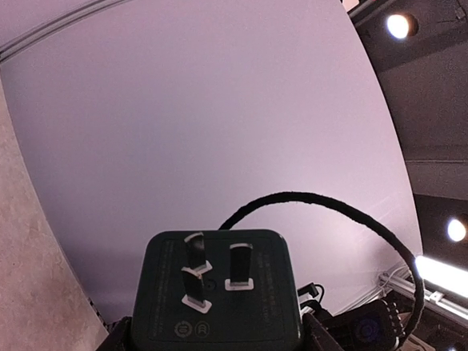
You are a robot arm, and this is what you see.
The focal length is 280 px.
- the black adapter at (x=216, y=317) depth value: 8 cm.
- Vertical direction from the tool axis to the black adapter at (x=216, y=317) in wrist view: Up.
